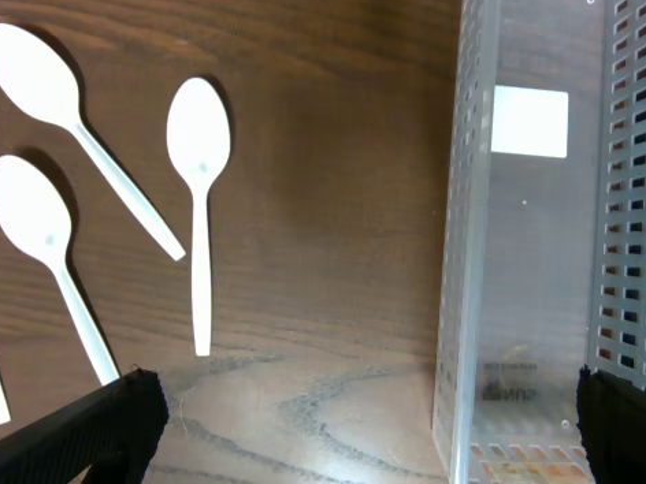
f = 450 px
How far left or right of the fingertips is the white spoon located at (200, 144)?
10.3 cm to the left to line up with the white spoon located at (200, 144).
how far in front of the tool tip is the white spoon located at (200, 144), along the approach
About 20.3 cm, forward only.
